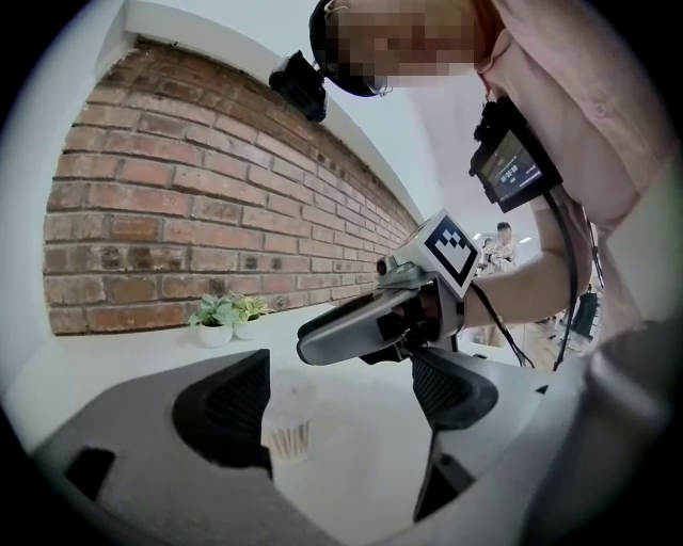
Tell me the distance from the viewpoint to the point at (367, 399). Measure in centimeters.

~19.0 centimeters

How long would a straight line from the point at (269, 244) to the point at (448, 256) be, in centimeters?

~42.5 centimeters

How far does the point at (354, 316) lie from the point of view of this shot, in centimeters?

~11.8 centimeters

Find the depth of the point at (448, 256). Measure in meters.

~0.127 meters

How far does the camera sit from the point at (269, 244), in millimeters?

~427 millimeters

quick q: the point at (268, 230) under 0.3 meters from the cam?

no

